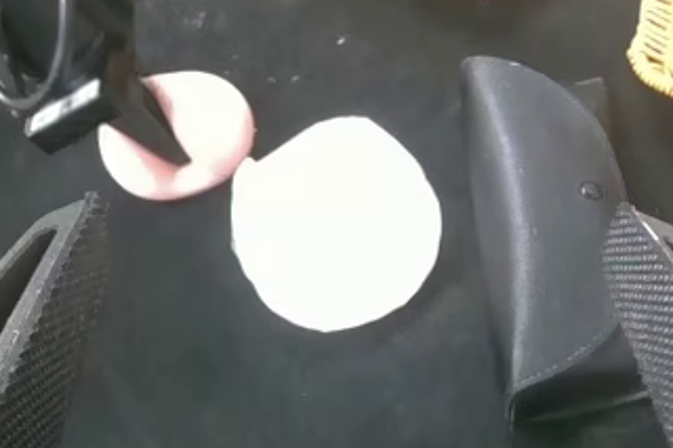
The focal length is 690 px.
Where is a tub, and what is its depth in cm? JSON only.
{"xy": [335, 217], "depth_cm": 33.1}
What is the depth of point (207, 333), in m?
0.363
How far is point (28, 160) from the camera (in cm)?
47.4
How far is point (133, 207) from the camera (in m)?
0.422
